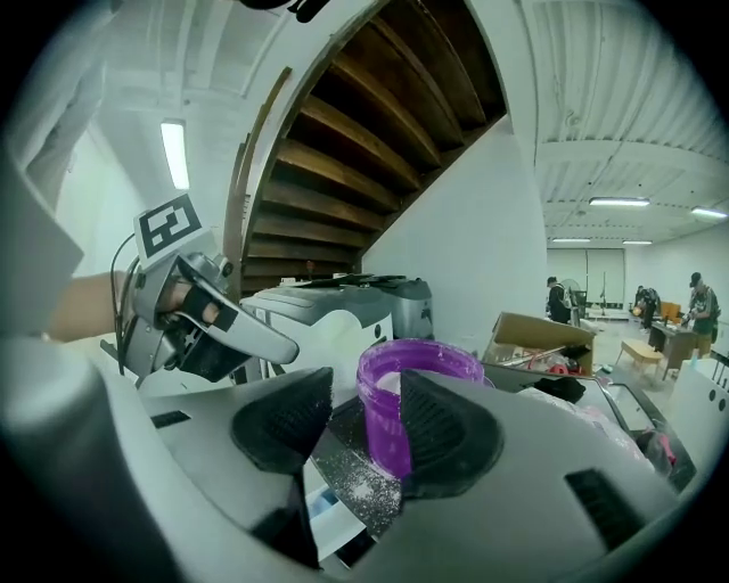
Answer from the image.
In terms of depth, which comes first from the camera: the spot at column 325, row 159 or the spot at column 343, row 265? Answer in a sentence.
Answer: The spot at column 325, row 159 is the nearer one.
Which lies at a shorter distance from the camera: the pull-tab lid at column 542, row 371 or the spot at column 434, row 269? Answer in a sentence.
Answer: I don't see a pull-tab lid.
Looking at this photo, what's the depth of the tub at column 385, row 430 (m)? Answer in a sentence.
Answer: It's 0.17 m away.
